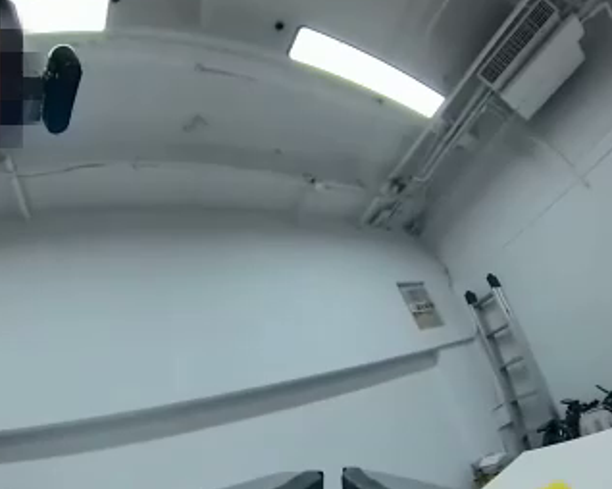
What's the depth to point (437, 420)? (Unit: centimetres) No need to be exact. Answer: 202 centimetres
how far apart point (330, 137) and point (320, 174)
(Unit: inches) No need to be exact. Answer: 16 inches
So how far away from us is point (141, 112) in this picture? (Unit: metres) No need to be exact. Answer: 2.03 metres
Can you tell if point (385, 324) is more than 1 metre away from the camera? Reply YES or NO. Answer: YES
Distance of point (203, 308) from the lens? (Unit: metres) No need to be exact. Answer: 1.90 metres
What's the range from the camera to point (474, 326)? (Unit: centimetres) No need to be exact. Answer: 288 centimetres
